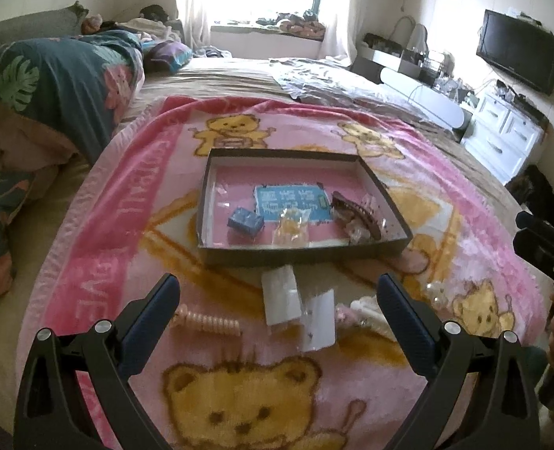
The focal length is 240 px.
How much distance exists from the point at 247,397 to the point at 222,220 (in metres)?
0.237

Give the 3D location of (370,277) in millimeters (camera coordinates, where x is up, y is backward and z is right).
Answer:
(-72, -308, 127)

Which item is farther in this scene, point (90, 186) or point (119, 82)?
point (119, 82)

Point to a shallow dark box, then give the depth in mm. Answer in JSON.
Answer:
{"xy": [301, 257], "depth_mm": 294}

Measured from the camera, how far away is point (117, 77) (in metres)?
0.366

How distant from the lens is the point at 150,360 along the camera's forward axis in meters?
0.194

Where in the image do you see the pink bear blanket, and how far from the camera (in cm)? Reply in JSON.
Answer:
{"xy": [238, 385], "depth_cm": 19.2}

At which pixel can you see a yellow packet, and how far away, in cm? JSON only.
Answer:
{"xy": [291, 229], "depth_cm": 32.5}

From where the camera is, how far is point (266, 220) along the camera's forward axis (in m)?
0.352

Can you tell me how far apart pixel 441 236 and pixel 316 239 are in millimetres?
259

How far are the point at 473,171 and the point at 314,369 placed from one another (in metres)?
0.878

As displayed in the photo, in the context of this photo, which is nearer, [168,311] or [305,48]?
[168,311]

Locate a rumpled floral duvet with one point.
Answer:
(49,89)

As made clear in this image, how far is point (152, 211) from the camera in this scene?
34.0 centimetres

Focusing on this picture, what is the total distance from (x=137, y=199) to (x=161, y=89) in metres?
0.680

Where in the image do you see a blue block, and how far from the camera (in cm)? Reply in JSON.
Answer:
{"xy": [244, 222], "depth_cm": 31.5}

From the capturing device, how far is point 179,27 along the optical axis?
1.642 m

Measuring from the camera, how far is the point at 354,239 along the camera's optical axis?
318 millimetres

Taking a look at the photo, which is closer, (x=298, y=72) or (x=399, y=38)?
(x=298, y=72)

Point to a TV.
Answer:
[519, 56]

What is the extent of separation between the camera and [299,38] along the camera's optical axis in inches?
85.51

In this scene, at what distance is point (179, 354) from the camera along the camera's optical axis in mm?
206

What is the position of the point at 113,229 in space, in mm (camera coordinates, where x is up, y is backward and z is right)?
(-10, -305, -244)
